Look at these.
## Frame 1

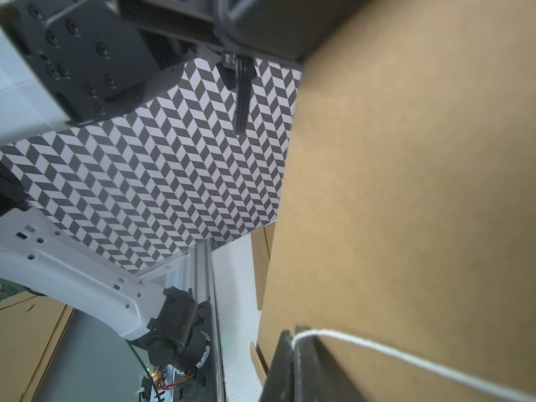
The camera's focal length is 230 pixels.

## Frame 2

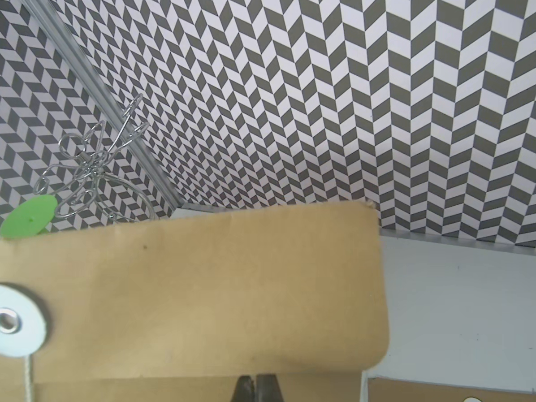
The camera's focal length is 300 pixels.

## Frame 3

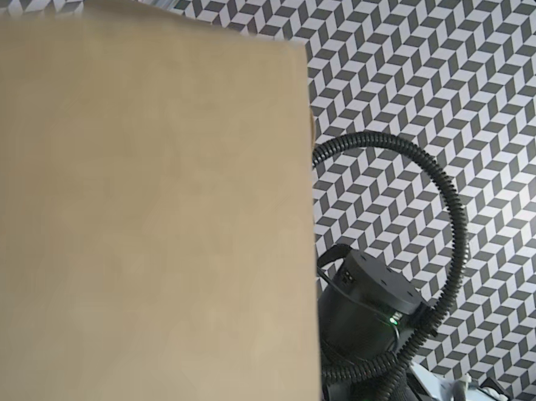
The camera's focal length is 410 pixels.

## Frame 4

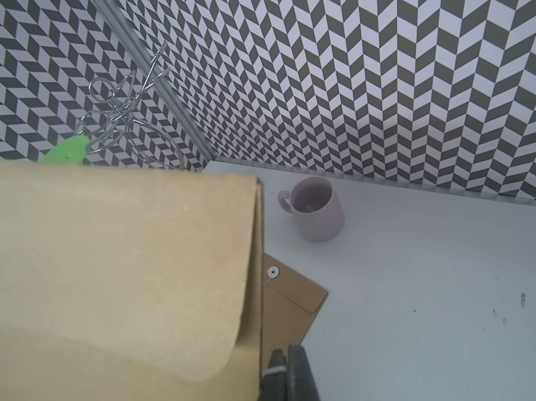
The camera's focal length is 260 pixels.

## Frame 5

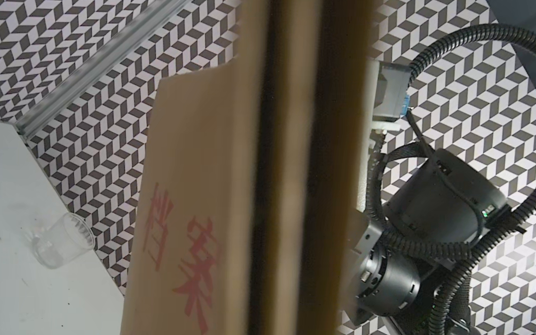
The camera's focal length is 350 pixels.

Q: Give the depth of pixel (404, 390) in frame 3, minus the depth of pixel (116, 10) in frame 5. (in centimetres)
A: -37.6 cm.
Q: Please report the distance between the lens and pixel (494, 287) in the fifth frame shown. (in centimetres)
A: Approximately 77.5 cm.
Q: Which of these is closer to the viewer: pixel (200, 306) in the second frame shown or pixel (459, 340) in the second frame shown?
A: Pixel (200, 306) in the second frame shown.
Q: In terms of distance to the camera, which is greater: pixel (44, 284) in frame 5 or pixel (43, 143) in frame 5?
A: Pixel (43, 143) in frame 5.
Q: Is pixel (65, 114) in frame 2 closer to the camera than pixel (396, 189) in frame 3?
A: Yes.
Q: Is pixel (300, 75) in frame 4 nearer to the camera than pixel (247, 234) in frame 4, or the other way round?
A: Pixel (247, 234) in frame 4.
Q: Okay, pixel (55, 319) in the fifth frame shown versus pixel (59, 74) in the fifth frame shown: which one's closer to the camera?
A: Pixel (55, 319) in the fifth frame shown.
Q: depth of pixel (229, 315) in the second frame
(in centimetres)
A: Approximately 8.7 cm.
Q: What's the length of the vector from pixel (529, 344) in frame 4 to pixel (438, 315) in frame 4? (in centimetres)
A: Approximately 10.1 cm.
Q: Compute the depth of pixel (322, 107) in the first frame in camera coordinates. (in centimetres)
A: Approximately 6.6 cm.
